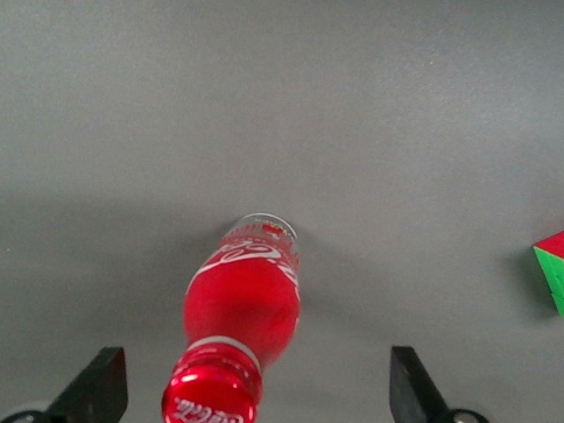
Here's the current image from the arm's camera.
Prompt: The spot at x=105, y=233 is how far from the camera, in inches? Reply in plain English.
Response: Roughly 12.1 in from the viewpoint.

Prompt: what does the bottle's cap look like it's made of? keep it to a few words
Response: red plastic

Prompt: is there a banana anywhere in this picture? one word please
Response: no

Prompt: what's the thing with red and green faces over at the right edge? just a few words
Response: a colourful cube or block

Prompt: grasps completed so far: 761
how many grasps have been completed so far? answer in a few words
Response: 761 grasps

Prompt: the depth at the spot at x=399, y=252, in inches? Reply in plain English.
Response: Looks like 12.2 in.

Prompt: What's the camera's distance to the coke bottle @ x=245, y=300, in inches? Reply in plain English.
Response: I'd say 6.8 in.

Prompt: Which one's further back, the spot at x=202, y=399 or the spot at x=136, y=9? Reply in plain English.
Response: The spot at x=136, y=9 is deeper.

